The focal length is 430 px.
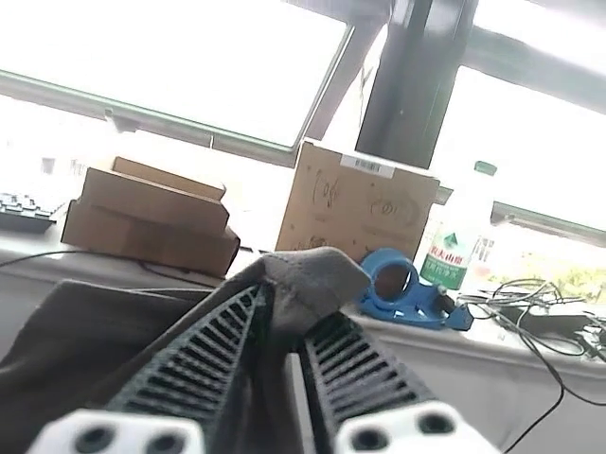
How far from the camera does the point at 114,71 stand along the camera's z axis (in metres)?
0.743

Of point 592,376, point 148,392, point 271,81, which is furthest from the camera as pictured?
point 271,81

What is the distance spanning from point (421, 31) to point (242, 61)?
0.954ft

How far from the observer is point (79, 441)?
0.071m

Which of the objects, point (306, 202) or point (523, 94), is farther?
point (523, 94)

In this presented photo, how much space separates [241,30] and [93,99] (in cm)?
29.3

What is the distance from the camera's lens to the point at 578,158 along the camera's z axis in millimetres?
856

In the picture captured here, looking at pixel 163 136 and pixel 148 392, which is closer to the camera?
pixel 148 392

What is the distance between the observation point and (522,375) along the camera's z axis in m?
0.594

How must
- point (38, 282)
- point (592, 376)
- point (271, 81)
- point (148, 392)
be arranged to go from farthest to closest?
point (271, 81)
point (592, 376)
point (38, 282)
point (148, 392)

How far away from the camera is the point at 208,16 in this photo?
2.208ft

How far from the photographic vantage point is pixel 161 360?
0.093 m

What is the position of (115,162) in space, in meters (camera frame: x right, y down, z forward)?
(-0.229, -0.074, 0.544)

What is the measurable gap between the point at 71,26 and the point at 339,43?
434 mm

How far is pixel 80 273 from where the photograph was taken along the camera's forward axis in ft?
1.519

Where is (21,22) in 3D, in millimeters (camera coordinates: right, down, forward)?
(-450, -323, 697)

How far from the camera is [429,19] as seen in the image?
23.60 inches

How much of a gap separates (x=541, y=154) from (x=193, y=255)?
70.6 cm

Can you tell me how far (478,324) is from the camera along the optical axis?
0.625 meters

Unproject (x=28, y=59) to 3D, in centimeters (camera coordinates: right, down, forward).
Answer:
(-45.9, -27.6, 73.4)

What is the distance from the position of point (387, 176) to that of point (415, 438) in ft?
1.627

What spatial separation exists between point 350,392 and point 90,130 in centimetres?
84.6

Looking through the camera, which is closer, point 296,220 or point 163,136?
point 296,220
